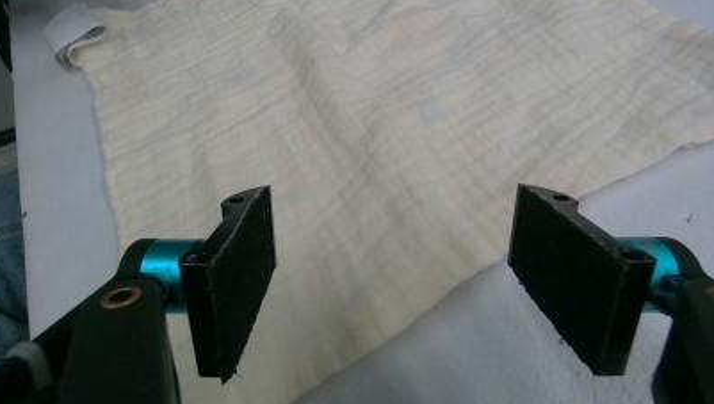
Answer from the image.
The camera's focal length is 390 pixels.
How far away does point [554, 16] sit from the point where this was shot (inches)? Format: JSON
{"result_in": 8.3}
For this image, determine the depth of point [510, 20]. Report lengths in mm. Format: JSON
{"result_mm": 214}
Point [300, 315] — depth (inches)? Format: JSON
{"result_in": 5.2}
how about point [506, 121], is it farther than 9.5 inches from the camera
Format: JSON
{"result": false}
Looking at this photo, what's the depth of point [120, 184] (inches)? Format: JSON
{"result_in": 7.1}
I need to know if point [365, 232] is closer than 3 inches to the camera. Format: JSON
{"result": false}
